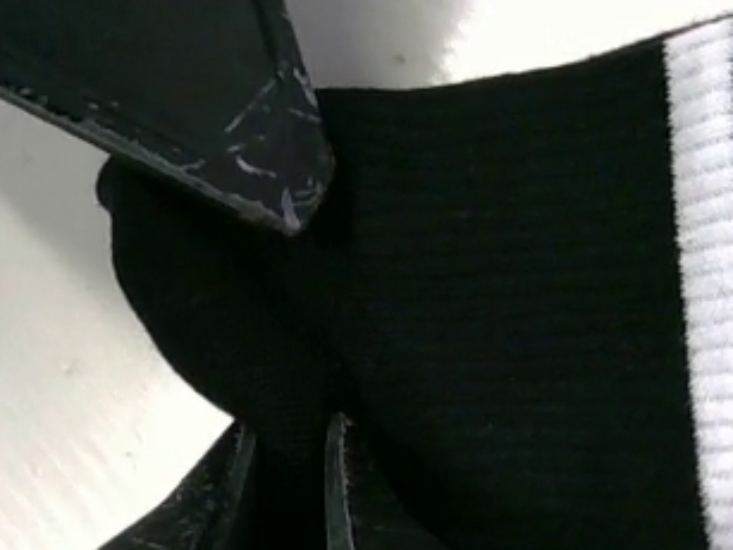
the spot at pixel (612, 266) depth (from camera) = 13.7 centimetres.
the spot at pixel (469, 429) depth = 13.7 centimetres.
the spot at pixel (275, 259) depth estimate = 15.5 centimetres.
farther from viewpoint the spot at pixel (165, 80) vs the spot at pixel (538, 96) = The spot at pixel (538, 96).
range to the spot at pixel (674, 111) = 13.7 centimetres.
